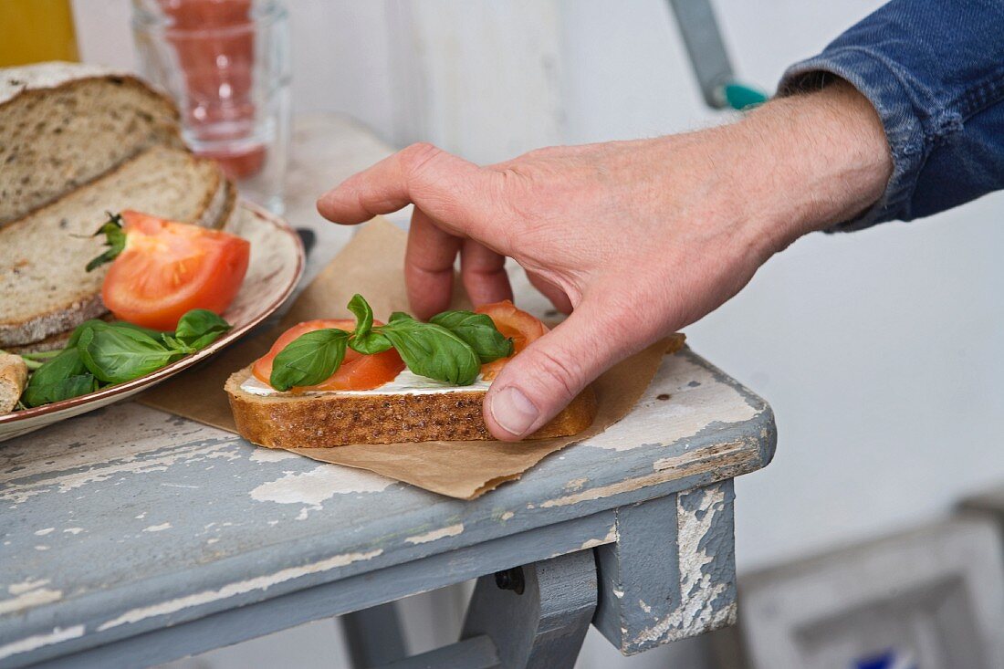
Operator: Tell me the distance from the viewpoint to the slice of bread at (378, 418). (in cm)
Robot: 56.2 centimetres.
